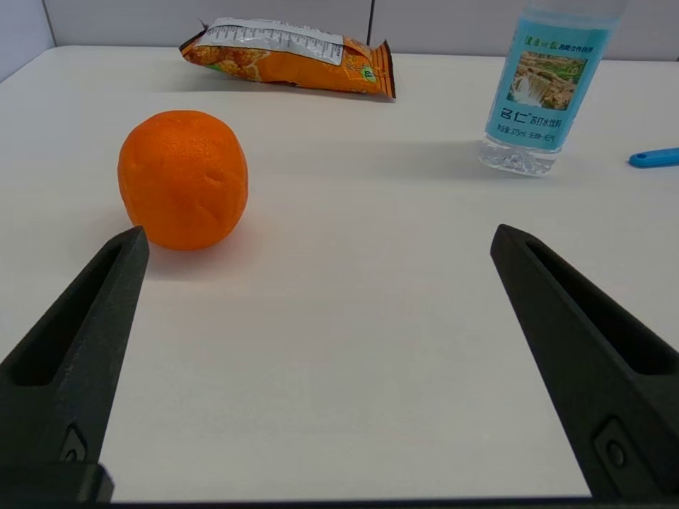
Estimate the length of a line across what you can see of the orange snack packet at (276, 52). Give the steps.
Physical size ≈ 21.8 cm
Endpoints: (187, 41), (392, 67)
Size in pixels = sqrt((392 - 187)^2 + (67 - 41)^2) = 207 px
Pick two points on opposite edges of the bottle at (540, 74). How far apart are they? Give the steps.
Physical size ≈ 5.7 cm
Endpoints: (506, 59), (583, 94)
Size in pixels = sqrt((583 - 506)^2 + (94 - 59)^2) = 85 px
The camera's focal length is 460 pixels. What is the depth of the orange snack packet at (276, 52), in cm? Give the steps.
Distance from the camera = focal length * physical size / size in pixels = 460 * 21.8 / 207 = 48.4 cm
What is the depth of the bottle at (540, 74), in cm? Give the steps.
Distance from the camera = focal length * physical size / size in pixels = 460 * 5.7 / 85 = 30.8 cm
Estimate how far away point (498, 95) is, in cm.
33.7
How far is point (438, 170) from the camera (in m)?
0.357
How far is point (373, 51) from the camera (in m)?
0.523
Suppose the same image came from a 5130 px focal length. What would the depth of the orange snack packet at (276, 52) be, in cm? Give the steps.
Distance from the camera = focal length * physical size / size in pixels = 5130 * 21.8 / 207 = 540.3 cm
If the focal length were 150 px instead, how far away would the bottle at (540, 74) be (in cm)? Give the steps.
Distance from the camera = focal length * physical size / size in pixels = 150 * 5.7 / 85 = 10.1 cm
